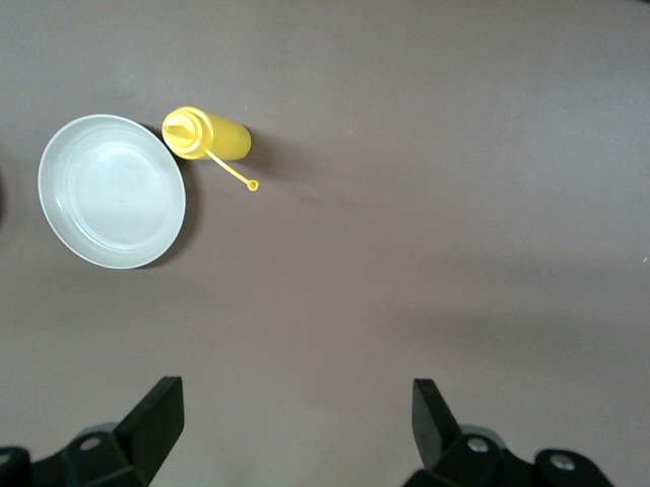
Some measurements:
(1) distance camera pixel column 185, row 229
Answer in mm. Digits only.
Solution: 528
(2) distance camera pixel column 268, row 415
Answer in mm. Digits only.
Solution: 580
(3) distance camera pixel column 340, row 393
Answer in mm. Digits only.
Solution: 560
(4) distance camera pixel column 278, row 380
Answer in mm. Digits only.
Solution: 565
